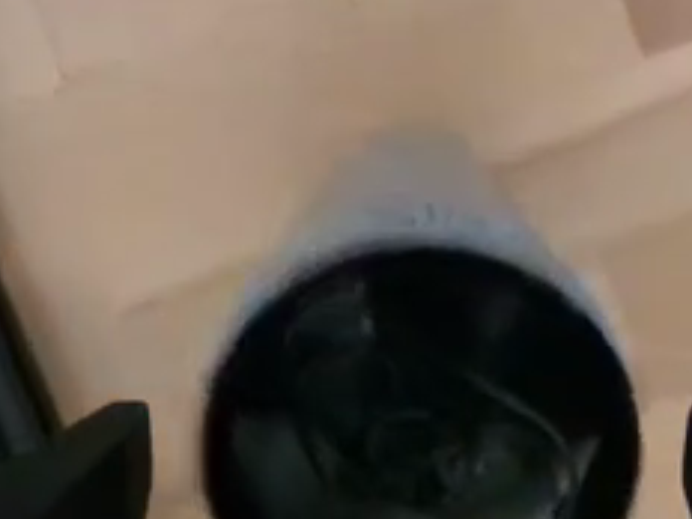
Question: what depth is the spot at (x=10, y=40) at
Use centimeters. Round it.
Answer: 27 cm

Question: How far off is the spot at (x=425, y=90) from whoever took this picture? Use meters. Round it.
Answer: 0.27 m

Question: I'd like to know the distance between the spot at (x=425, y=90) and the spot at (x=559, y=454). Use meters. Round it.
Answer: 0.16 m

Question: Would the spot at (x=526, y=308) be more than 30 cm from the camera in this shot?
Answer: No

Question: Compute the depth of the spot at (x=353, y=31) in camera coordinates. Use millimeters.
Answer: 264 mm

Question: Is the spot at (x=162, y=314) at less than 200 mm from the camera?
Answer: No

